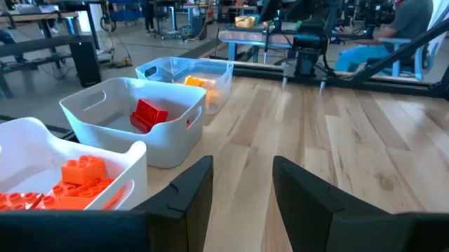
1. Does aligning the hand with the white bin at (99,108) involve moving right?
Nope
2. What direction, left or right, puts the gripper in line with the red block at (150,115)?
Left
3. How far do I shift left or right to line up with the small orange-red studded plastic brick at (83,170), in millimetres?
Left by 168 millimetres
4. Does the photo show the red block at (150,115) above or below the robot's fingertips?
Above
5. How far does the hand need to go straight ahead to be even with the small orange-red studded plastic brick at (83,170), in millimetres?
120 millimetres
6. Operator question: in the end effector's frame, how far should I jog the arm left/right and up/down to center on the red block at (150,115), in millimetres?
Left by 138 millimetres, then down by 54 millimetres
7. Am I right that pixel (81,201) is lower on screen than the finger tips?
Yep
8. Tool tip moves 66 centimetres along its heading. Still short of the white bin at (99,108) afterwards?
Nope
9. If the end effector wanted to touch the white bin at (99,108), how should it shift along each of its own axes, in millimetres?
Left by 235 millimetres, then down by 47 millimetres, then forward by 289 millimetres
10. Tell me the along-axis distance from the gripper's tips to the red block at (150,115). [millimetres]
268 millimetres
